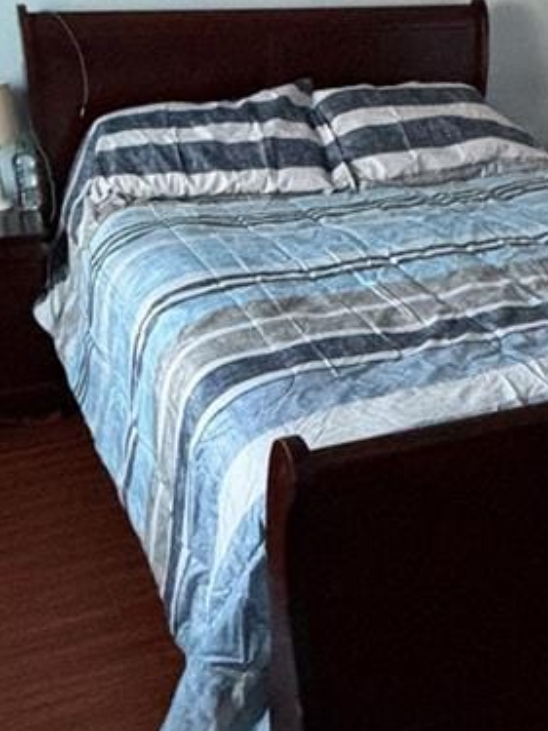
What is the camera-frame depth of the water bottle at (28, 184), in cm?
284.6
